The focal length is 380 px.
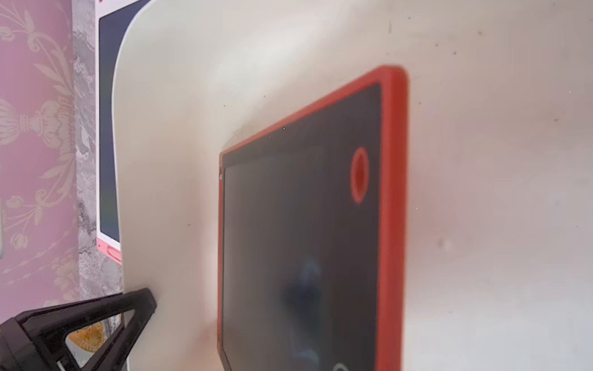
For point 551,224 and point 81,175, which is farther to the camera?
point 81,175

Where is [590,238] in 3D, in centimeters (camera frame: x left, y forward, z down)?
(-10.2, 15.0, 1.8)

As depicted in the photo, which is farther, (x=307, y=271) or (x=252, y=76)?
(x=252, y=76)

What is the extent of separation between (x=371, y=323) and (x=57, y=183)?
1.985 feet

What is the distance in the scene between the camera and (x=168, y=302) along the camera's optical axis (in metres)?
0.25

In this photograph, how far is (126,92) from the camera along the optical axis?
21.7cm

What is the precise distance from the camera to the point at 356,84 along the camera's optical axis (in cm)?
8.9

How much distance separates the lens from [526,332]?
0.549 ft

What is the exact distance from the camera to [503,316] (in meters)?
0.17

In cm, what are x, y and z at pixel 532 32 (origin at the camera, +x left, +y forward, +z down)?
(-8.3, 15.5, -5.0)

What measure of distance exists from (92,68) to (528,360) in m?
0.50

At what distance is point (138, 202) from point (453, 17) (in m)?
0.19

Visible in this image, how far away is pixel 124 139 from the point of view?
223mm

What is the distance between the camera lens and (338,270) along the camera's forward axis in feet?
0.31

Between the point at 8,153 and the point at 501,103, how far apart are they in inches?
23.10

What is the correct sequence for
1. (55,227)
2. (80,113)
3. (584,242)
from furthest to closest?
(55,227)
(80,113)
(584,242)

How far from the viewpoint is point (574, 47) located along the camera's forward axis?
0.487 ft

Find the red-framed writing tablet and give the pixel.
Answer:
[309, 296]
